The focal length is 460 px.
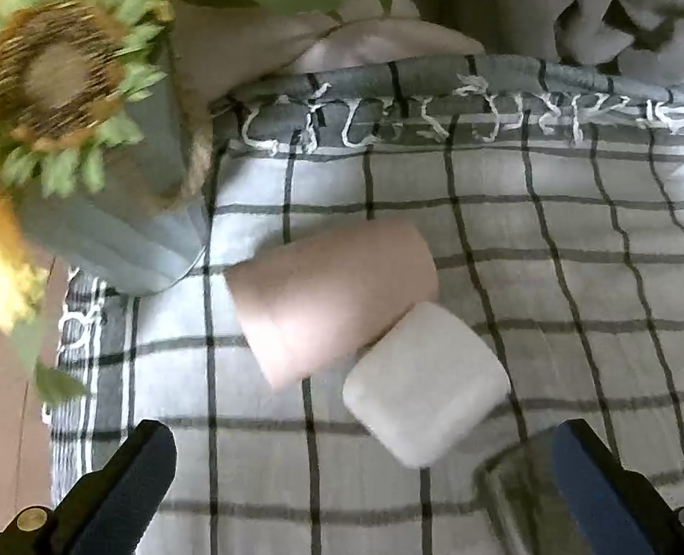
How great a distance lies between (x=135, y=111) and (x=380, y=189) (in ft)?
0.632

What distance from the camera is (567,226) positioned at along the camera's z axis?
29.7cm

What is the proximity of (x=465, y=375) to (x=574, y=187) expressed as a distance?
20.1 cm

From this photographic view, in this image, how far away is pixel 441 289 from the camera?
286 mm

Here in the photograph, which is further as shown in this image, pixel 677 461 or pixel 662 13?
pixel 662 13

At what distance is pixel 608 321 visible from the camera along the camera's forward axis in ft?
0.858

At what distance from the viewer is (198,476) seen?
0.245 m

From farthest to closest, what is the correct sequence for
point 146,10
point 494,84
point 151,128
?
point 494,84, point 151,128, point 146,10

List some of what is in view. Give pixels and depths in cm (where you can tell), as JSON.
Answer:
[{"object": "white cylindrical cup", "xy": [426, 380], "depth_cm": 20.1}, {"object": "pale pink cylindrical cup", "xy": [334, 298], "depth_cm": 22.6}, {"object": "clear square-sided glass tumbler", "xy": [543, 538]}]

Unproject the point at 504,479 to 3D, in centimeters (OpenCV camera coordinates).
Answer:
(7.3, 9.2, 18.3)

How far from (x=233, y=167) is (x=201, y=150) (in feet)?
0.356

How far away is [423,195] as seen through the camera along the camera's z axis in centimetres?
32.2

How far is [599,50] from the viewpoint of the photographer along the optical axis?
302mm

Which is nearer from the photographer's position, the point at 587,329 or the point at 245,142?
the point at 587,329

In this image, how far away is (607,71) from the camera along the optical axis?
12.46 inches

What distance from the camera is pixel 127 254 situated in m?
0.253

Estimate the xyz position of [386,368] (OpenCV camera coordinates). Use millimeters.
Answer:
(21, 42, 207)

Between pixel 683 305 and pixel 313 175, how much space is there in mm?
294
